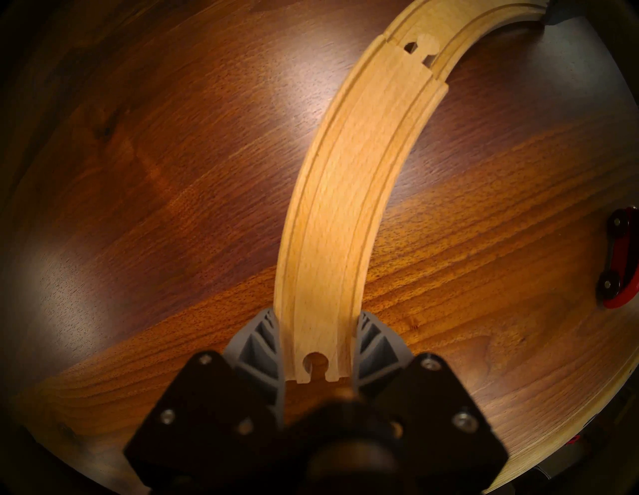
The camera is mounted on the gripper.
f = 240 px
<question>What's nearer the camera in this picture, the joint @ 423,46 or the surface at 419,375?
[A] the joint @ 423,46
[B] the surface at 419,375</question>
<answer>B</answer>
<question>Report the depth value at the surface at 538,164.
[A] 5.8 cm
[B] 11.9 cm
[C] 24.4 cm</question>
<answer>B</answer>
<question>Can you tell me which is farther away, the surface at 419,381 or the surface at 252,132?
[A] the surface at 252,132
[B] the surface at 419,381</question>
<answer>A</answer>
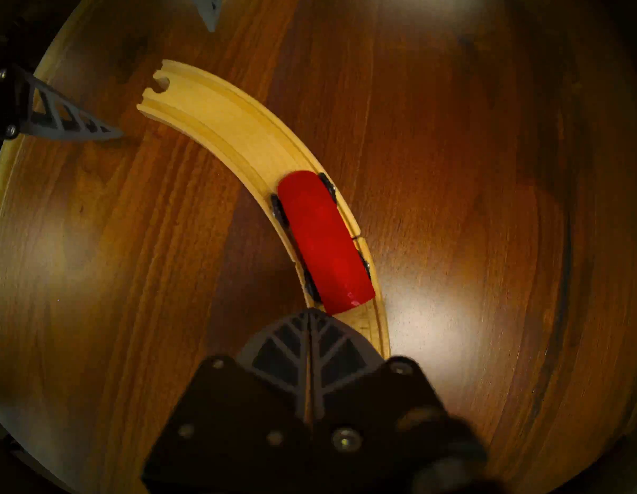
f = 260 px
<question>What's nearer the camera in this picture, the surface at 471,400 or the red train @ 323,239?
[A] the red train @ 323,239
[B] the surface at 471,400</question>
<answer>A</answer>
<question>Report the depth value at the surface at 161,360.
[A] 14.4 cm
[B] 3.3 cm
[C] 6.9 cm
[D] 1.6 cm</question>
<answer>A</answer>
<question>Can you tell me which is farther away, the surface at 127,369 or the surface at 390,397?
[A] the surface at 390,397
[B] the surface at 127,369</question>
<answer>B</answer>
